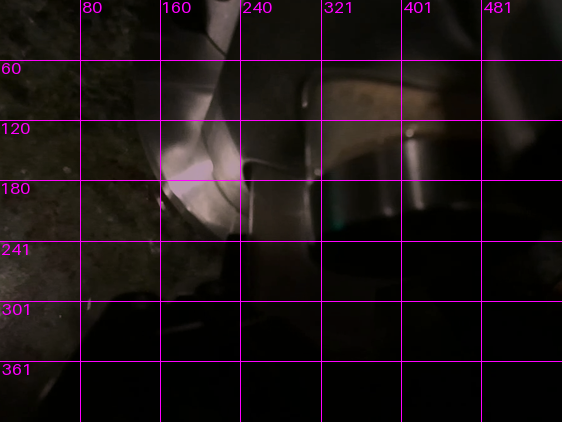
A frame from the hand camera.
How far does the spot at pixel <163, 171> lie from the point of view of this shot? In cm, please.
20.0
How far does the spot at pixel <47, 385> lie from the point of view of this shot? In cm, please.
18.0
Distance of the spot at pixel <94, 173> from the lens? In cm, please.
20.5
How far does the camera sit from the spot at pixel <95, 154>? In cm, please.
20.7
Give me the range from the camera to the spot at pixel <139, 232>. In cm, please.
20.5
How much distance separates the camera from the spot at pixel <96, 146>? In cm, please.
20.8
